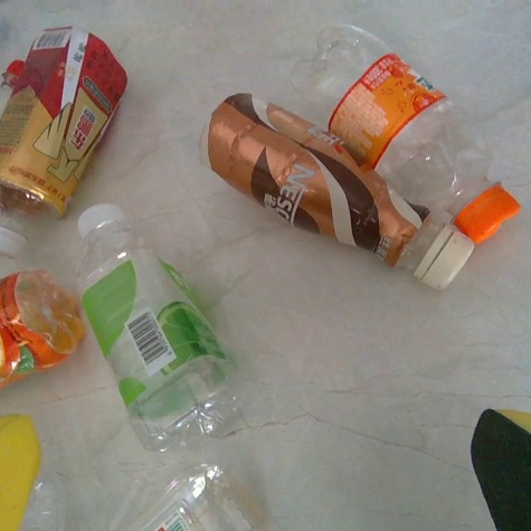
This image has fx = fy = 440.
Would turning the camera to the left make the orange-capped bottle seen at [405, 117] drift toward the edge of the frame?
yes
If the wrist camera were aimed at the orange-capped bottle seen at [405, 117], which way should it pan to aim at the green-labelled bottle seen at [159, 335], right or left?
left
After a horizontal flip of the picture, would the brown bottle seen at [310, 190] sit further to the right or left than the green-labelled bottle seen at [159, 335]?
left
